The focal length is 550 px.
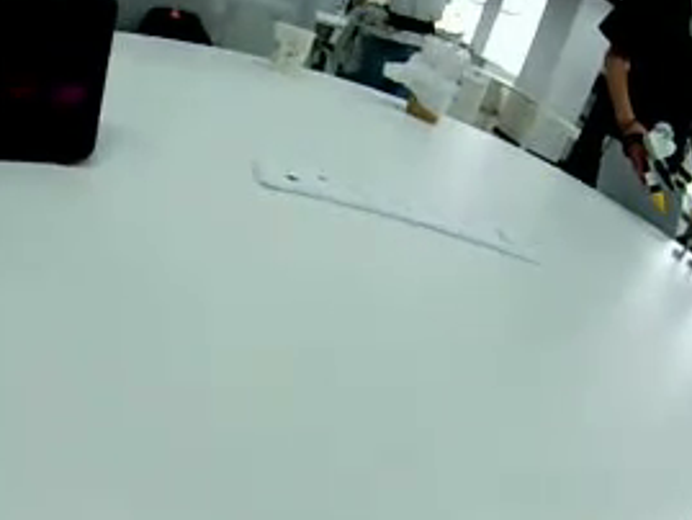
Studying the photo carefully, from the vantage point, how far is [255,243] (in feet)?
1.171

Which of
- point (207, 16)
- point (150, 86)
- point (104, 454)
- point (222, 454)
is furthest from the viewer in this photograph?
point (207, 16)

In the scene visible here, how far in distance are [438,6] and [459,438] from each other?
10.195 ft

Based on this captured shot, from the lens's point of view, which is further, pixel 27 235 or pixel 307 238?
pixel 307 238

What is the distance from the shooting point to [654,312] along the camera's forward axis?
68.4 cm

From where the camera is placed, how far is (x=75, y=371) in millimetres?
207

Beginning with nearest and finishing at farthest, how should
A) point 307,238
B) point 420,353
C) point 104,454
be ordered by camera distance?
point 104,454 → point 420,353 → point 307,238

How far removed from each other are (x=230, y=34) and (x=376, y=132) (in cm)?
48.5

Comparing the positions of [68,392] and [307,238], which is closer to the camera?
[68,392]

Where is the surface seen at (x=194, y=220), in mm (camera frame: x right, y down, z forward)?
(-100, -28, 356)

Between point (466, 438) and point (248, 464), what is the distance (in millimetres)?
127

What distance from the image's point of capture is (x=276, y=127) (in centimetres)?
60.7

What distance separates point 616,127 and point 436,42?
0.803 metres

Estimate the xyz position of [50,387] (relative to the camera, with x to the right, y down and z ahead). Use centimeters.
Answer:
(-12.1, 4.9, 19.5)

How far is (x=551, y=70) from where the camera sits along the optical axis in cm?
560.2

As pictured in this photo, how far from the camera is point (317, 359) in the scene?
0.913ft

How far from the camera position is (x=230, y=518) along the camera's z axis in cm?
17.9

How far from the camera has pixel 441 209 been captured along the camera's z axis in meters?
0.574

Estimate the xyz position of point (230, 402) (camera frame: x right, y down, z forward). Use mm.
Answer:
(-50, 62, 228)

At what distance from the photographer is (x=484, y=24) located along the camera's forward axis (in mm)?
6250

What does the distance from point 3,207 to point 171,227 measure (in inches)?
4.30

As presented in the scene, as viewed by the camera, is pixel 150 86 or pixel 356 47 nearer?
pixel 150 86

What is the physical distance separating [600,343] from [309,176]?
1.019 ft
